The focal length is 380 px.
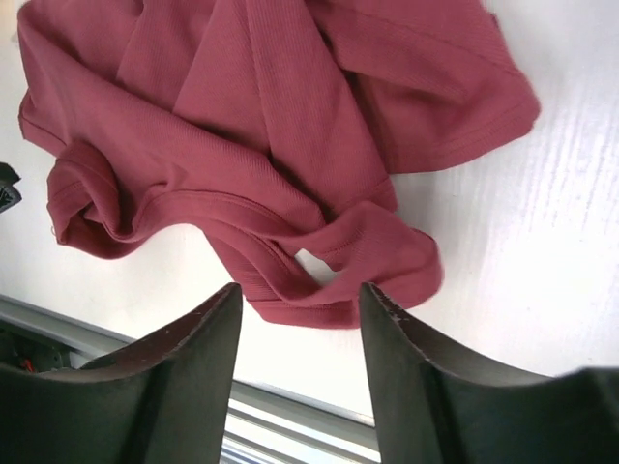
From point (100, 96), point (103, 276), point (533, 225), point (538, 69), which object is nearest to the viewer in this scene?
point (538, 69)

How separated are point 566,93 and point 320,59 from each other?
122 millimetres

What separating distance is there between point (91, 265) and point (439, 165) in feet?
1.113

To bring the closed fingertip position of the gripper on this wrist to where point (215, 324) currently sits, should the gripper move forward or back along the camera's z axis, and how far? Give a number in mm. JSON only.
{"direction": "back", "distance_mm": 50}

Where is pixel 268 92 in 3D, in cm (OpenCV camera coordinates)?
(-2.2, -7.7, 20.4)

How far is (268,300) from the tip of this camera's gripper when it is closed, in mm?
126

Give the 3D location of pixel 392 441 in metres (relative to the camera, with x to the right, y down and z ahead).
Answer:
(0.020, 0.049, 0.090)

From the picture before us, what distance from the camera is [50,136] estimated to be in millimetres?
299

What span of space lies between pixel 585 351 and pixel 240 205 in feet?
0.732

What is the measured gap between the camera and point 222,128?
22.7 centimetres

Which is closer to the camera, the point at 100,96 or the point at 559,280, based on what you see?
the point at 559,280

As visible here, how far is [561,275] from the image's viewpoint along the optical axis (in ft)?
0.679

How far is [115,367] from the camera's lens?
2.65 inches

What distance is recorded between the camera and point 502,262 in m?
0.218

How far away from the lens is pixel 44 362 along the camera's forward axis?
0.442m

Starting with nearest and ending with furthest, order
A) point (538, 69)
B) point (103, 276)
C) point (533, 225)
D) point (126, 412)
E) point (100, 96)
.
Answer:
point (126, 412) → point (538, 69) → point (533, 225) → point (100, 96) → point (103, 276)

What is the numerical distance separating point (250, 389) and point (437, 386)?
304 mm

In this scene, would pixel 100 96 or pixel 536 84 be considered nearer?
pixel 536 84

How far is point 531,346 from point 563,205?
87 mm

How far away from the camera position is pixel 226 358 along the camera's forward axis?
111 mm

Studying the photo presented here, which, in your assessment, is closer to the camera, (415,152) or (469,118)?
(469,118)

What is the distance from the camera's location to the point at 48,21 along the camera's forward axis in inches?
10.21

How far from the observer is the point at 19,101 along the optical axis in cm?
34.7

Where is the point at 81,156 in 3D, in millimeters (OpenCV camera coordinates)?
(-163, -57, 268)

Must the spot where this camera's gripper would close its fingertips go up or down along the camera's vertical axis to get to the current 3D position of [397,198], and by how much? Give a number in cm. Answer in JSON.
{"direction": "up", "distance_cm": 4.3}

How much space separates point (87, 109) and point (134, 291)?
0.174m

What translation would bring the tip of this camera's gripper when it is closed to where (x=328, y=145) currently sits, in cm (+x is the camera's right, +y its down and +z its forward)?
(1.5, -7.2, 7.0)
